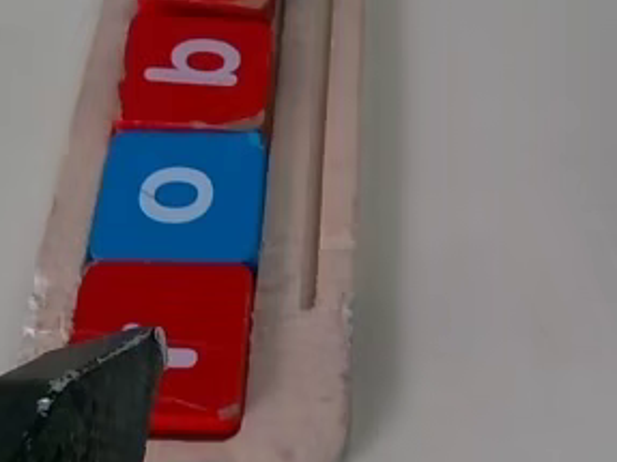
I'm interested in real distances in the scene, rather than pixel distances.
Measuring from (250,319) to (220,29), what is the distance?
0.231ft

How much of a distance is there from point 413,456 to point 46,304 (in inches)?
2.81

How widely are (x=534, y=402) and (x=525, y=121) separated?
0.214 feet

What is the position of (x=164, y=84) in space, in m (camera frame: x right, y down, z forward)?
(-0.029, -0.030, 0.181)

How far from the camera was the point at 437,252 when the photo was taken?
0.167m

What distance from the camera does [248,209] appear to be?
16.5 cm

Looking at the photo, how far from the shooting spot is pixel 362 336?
0.157 m

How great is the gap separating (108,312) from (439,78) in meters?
0.089

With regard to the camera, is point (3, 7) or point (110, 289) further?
point (3, 7)

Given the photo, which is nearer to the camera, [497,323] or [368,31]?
[497,323]

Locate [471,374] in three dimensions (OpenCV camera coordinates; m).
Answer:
(0.030, 0.026, 0.154)

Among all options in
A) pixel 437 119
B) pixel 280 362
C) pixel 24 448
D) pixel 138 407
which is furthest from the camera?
pixel 437 119

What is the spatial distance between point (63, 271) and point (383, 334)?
0.060 meters

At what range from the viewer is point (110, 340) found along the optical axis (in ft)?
0.304

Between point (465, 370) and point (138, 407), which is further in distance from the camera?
point (465, 370)

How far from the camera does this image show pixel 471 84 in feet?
0.625

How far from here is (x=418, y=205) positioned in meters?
0.173

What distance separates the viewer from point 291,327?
15.4 cm

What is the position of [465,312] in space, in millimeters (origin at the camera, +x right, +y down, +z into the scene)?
(30, 16, 160)

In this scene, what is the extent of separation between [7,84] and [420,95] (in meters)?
0.090

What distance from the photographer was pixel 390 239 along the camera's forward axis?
0.169 metres

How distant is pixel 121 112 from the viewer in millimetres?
177

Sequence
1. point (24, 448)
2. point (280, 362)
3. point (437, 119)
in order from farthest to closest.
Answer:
point (437, 119)
point (280, 362)
point (24, 448)
